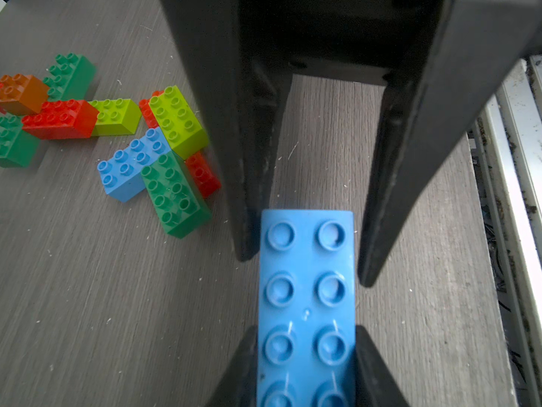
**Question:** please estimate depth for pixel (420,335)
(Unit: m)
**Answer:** 0.164

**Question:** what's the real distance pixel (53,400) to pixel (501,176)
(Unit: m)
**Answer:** 0.398

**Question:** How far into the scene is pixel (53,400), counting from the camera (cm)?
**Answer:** 22.2

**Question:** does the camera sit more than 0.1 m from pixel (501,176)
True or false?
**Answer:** True.

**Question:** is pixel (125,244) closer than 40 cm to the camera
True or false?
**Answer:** True.

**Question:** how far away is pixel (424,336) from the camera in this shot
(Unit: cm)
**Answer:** 16.3

